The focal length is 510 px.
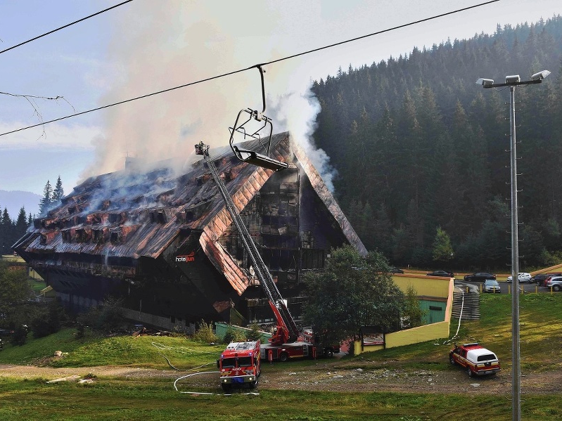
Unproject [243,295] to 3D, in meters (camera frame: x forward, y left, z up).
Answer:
(41.44, 3.05, -6.94)

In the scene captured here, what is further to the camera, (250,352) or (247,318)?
(247,318)

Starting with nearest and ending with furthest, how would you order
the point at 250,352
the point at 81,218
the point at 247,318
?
the point at 250,352, the point at 247,318, the point at 81,218

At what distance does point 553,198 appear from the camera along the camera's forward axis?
6972 centimetres

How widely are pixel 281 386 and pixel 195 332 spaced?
707 inches

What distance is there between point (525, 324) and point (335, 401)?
17.9m

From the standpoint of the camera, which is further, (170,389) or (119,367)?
(119,367)

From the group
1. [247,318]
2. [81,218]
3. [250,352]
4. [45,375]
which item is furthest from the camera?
[81,218]

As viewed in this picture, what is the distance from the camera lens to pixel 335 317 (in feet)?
99.1

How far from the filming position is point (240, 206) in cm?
4102

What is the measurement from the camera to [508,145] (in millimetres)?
74940

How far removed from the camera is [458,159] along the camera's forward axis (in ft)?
252

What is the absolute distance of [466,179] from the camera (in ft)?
247

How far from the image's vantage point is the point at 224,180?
1743 inches

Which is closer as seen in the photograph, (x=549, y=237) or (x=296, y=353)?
(x=296, y=353)

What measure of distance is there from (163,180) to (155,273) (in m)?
14.1

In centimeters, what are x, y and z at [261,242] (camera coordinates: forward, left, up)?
(4463, 174, -284)

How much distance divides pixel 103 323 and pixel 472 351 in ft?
99.5

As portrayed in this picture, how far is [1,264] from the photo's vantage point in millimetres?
67799

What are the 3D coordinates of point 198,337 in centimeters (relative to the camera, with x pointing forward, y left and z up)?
(3826, 627, -961)

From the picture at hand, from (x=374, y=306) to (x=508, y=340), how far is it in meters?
8.00

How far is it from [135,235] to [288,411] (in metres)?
28.5

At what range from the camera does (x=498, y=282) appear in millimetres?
51800
